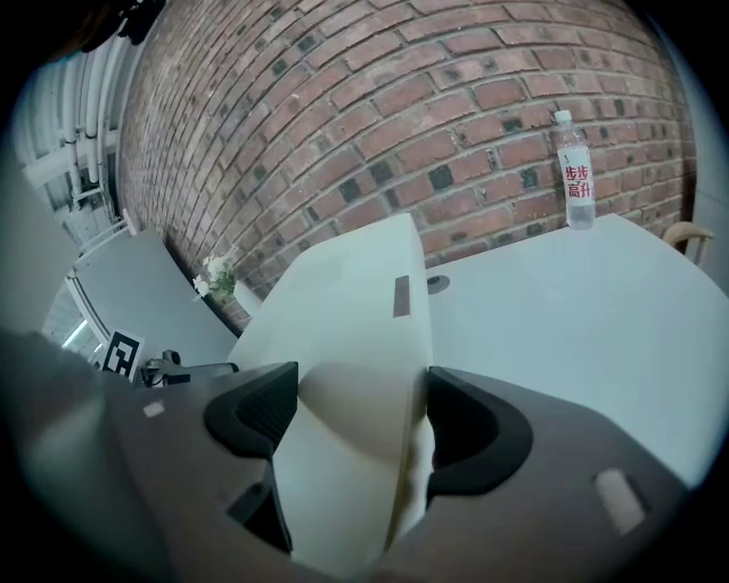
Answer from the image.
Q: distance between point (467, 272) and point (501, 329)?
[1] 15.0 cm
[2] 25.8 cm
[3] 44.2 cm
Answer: 1
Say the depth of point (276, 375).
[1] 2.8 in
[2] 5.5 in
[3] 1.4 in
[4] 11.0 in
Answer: 1
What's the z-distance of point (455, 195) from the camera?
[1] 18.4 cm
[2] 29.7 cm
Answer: 2
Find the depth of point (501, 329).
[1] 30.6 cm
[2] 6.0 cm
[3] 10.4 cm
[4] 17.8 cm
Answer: 4
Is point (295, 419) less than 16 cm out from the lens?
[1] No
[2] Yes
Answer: 2
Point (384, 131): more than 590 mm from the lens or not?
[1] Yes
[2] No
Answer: 2
